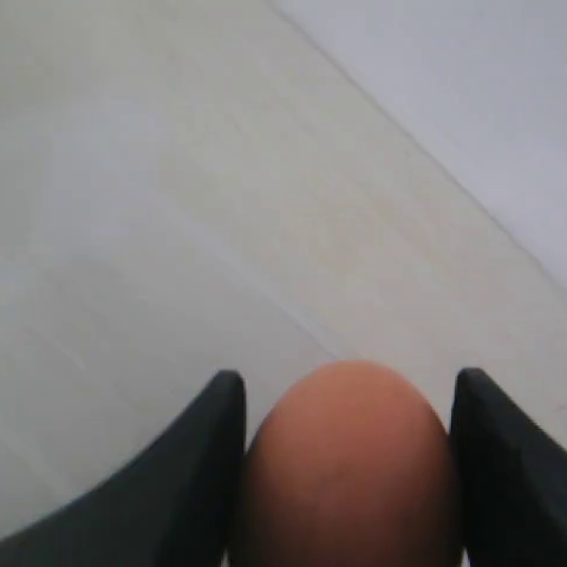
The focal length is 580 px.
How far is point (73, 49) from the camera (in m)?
0.28
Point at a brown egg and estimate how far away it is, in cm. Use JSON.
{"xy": [351, 483], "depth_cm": 9.3}
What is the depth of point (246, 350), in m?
0.21
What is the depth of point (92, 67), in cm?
28.1
